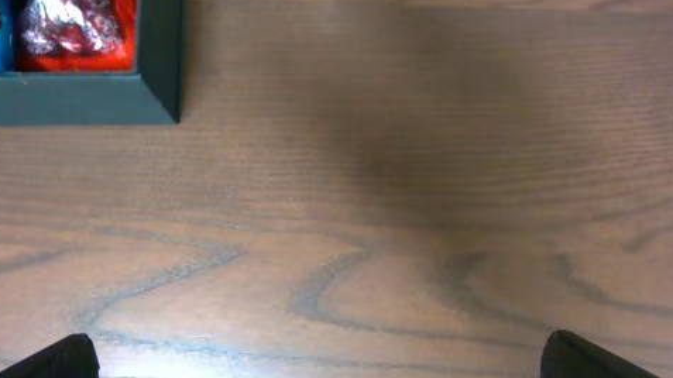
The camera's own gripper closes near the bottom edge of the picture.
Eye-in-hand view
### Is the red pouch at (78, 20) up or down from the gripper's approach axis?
up

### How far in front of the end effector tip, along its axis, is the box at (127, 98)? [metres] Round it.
roughly 0.19m

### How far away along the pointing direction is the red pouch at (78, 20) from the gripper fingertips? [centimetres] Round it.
roughly 22cm

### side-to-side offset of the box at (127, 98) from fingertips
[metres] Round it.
left 0.11m

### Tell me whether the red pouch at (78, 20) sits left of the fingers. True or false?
true

